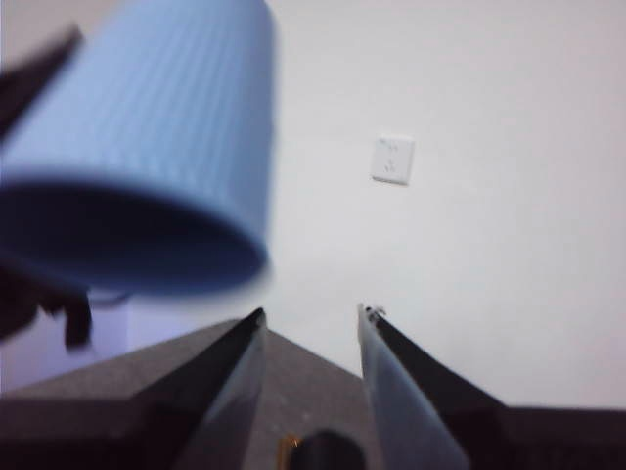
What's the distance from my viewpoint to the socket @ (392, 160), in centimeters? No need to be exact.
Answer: 89 cm
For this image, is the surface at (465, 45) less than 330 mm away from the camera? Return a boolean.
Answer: false
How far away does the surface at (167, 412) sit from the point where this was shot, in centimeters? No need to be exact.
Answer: 6 cm
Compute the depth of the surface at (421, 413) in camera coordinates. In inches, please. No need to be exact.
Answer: 3 in
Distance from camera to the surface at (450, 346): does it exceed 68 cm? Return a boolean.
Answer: true
